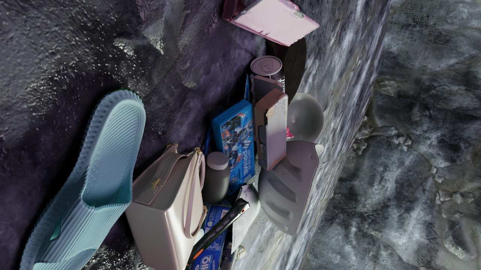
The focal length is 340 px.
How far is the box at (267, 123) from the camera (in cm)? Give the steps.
Opposite edges: (264, 77), (269, 171)
Real span ≈ 21.1 cm
Span in pixels = sqrt((269 - 264)^2 + (171 - 77)^2) = 94 px
Distance from the camera = focal length * real span / span in pixels = 340 * 21.1 / 94 = 76.3 cm
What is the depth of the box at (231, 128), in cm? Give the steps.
Opposite edges: (246, 75), (253, 175)
Real span ≈ 22.9 cm
Span in pixels = sqrt((253 - 246)^2 + (175 - 75)^2) = 100 px
Distance from the camera = focal length * real span / span in pixels = 340 * 22.9 / 100 = 77.9 cm
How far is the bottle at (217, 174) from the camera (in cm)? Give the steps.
Opposite edges: (220, 151), (212, 204)
Real span ≈ 11.1 cm
Span in pixels = sqrt((220 - 212)^2 + (204 - 151)^2) = 54 px
Distance from the camera = focal length * real span / span in pixels = 340 * 11.1 / 54 = 69.9 cm
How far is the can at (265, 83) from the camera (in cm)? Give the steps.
Opposite edges: (254, 59), (254, 107)
Real span ≈ 11.4 cm
Span in pixels = 107 - 59 = 48 px
Distance from the camera = focal length * real span / span in pixels = 340 * 11.4 / 48 = 80.8 cm
